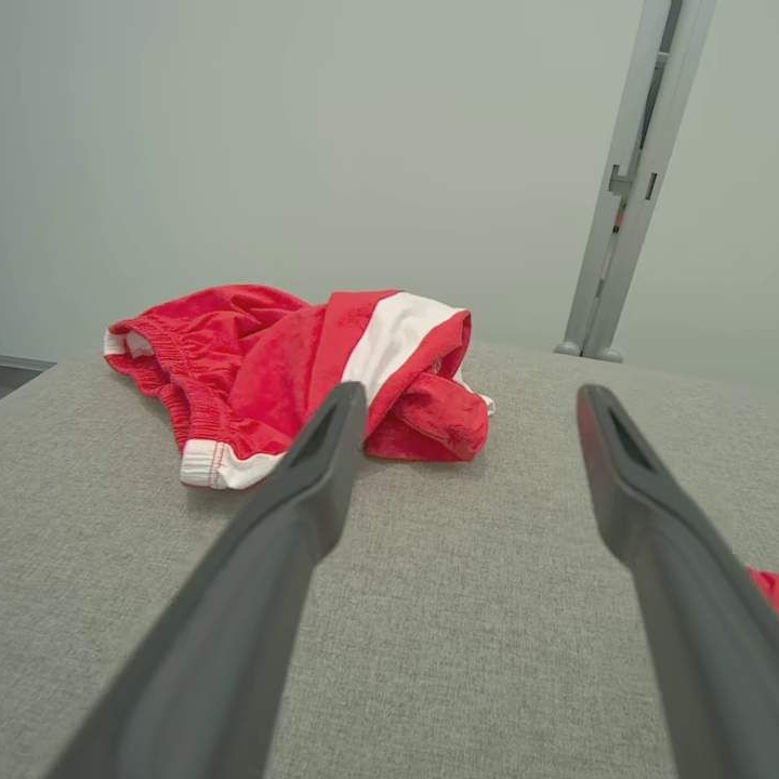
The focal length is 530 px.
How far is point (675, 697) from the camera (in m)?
0.063
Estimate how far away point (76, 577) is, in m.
0.228
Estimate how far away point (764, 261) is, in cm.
74.2
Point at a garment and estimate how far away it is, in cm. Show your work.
Location: (232, 380)
Edge pixels: (154, 397), (463, 358)
Apparent span = sqrt((463 - 154)**2 + (397 - 358)**2) = 311 px
True span ~ 19.1 cm
Distance from the camera = focal length * true span / apparent span = 530 * 19.1 / 311 = 32.5 cm
